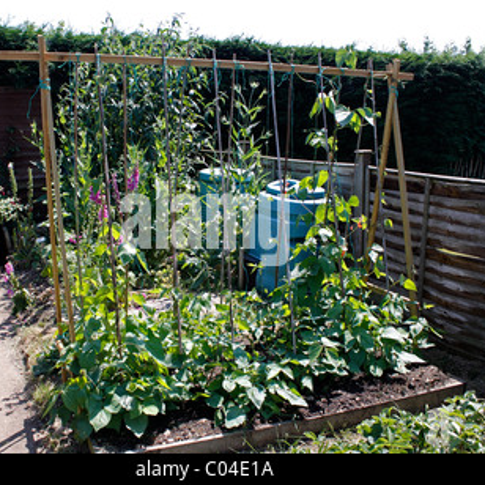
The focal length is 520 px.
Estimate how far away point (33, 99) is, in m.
2.527
